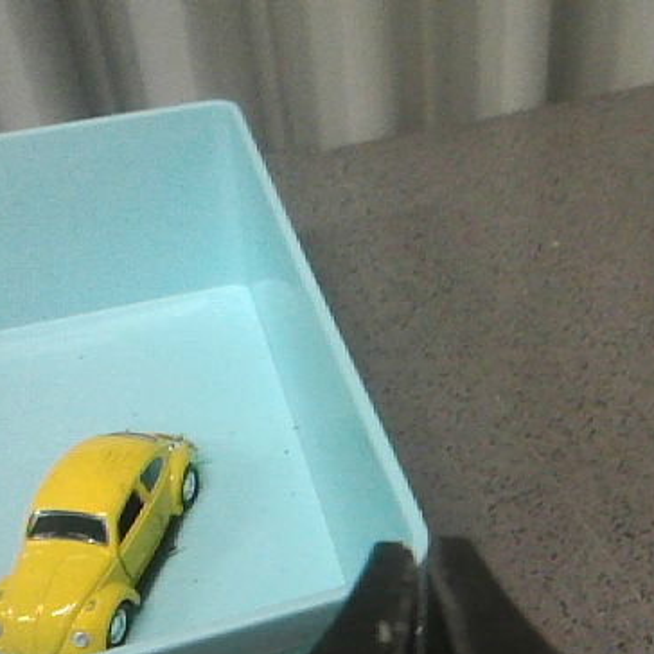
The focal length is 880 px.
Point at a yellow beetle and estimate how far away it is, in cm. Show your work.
Location: (108, 502)
Edge pixels: (29, 516), (142, 572)
Size in the image = sqrt((142 - 29)^2 + (572 - 516)^2) = 126 px
Actual size ≈ 4.3 cm
Distance = focal length * actual size / size in the image = 880 * 4.3 / 126 = 30.0 cm
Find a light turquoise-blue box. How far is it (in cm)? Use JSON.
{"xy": [60, 286], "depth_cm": 45.7}
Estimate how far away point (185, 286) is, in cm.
47.9
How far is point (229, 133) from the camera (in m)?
0.432
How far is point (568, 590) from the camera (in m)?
0.334
